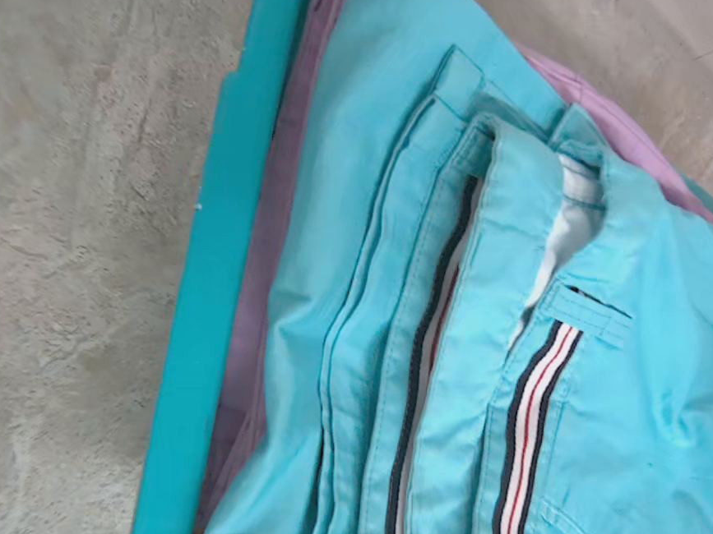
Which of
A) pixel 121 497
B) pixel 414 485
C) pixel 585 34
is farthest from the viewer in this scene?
pixel 585 34

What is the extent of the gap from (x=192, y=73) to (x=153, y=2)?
2.8 centimetres

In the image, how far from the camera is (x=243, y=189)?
7.34 inches

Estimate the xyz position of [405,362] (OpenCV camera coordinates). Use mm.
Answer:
(18, 31, 189)

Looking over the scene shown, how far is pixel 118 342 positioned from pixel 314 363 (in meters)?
0.125

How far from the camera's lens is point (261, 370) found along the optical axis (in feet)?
0.641

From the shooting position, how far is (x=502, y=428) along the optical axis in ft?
0.668

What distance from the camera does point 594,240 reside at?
199 mm

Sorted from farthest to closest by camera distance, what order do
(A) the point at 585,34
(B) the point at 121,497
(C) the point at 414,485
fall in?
(A) the point at 585,34
(B) the point at 121,497
(C) the point at 414,485

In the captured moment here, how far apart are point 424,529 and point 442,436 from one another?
32 millimetres

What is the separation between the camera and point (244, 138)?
0.615ft

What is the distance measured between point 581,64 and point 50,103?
0.318m

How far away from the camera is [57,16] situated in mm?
268

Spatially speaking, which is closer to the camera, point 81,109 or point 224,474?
point 224,474

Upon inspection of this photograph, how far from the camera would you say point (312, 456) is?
18.0 centimetres

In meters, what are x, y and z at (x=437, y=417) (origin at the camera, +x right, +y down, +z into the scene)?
(0.029, 0.050, 0.189)

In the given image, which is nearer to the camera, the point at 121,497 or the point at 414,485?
the point at 414,485

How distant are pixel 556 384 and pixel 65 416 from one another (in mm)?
207

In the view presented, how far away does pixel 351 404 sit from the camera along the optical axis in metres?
0.187

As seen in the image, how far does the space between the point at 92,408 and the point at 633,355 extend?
240mm

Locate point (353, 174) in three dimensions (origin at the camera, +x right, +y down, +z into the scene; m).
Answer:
(0.001, -0.026, 0.182)

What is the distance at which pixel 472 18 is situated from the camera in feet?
0.601
